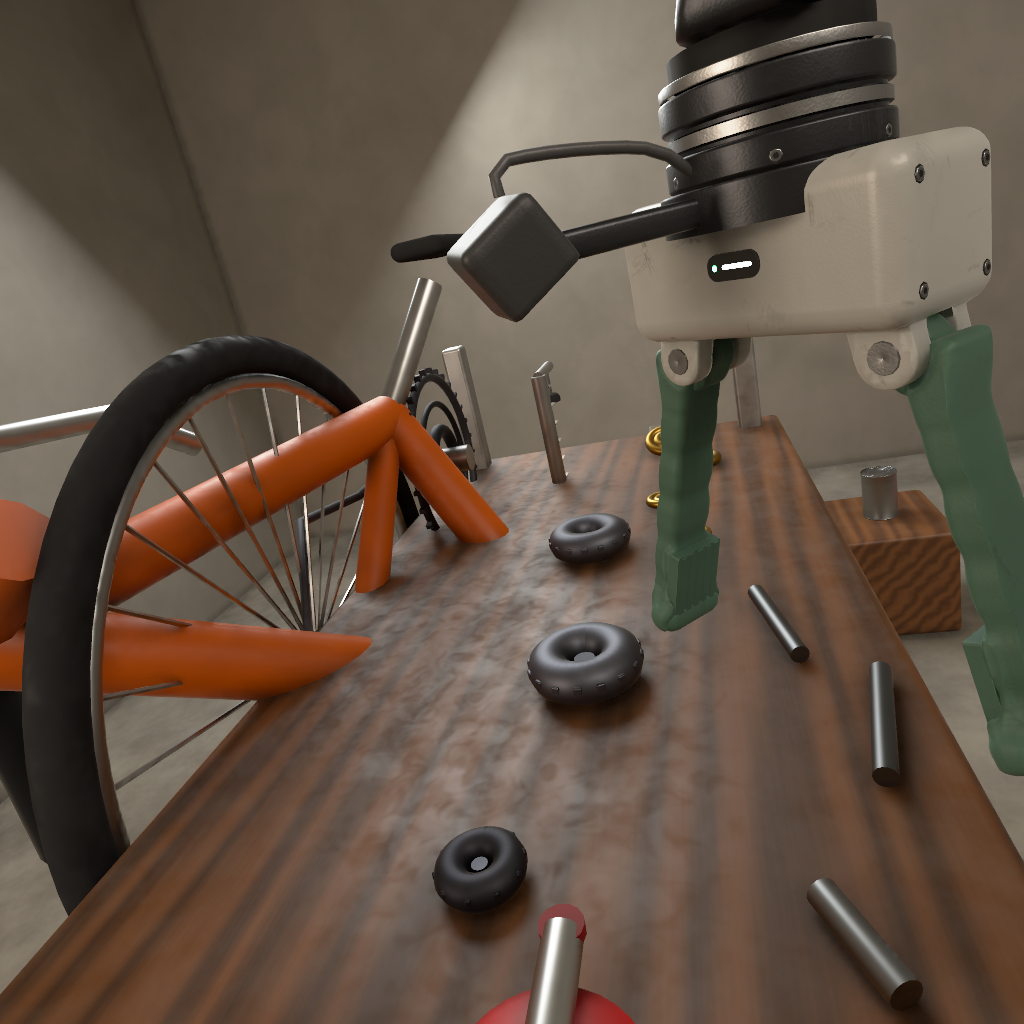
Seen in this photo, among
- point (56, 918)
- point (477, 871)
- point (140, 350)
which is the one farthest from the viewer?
point (140, 350)

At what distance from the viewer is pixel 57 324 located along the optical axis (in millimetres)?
2645

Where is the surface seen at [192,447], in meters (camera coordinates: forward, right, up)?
(1.144, -0.500, 0.101)

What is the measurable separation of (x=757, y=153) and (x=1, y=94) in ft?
10.774

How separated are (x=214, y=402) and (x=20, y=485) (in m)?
1.138

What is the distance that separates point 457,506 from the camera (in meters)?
1.191

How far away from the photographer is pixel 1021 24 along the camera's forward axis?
2.686m

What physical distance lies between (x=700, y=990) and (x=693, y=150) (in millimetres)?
434

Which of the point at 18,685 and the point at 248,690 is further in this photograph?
the point at 248,690

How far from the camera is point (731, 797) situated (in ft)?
1.805

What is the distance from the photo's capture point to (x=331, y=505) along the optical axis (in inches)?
47.46

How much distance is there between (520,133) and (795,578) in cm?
288.1

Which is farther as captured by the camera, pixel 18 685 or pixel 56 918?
pixel 56 918

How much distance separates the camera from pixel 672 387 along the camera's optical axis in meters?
0.270

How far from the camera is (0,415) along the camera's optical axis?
2.382m

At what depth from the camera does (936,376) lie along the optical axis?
0.189m

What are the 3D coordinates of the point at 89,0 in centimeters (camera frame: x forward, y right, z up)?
(301.3, -173.9, 210.5)

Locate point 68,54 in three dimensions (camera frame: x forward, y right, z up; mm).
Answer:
(2865, -1736, 1791)

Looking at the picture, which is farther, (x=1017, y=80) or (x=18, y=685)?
(x=1017, y=80)

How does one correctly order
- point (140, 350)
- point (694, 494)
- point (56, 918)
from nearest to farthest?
point (694, 494), point (56, 918), point (140, 350)

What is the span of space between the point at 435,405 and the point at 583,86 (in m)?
2.335

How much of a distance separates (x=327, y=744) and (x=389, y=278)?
3090mm

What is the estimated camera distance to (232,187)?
3.482 metres
